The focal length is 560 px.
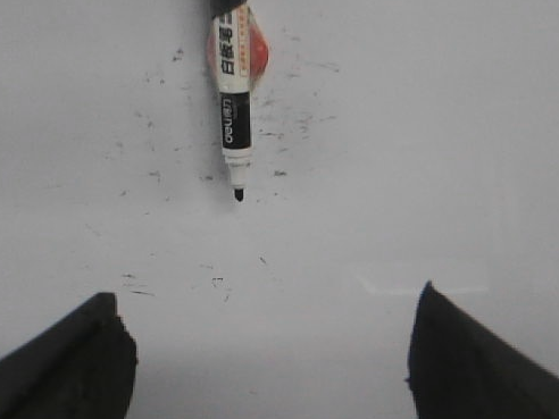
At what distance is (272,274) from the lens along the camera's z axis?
1.088 feet

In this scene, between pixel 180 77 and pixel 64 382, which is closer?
pixel 64 382

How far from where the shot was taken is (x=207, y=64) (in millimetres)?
281

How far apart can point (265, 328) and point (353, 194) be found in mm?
103

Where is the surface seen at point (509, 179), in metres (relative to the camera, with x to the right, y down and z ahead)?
(0.125, -0.016, 0.307)

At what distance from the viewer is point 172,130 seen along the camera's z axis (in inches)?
11.59

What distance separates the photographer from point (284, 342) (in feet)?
1.153

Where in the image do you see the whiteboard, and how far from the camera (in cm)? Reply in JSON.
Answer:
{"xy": [481, 132], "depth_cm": 29.6}

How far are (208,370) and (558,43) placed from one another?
27.2 centimetres

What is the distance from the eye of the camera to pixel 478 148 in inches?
11.79

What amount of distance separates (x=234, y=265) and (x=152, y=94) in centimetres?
10.8

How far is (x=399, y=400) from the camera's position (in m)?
0.371

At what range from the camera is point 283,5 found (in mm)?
270

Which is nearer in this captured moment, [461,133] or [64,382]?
[64,382]

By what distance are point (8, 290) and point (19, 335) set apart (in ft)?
0.109

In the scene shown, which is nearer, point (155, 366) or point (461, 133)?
point (461, 133)

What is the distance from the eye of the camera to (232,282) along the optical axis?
33.4cm

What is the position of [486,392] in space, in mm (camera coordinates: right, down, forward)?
(31, 27, 84)
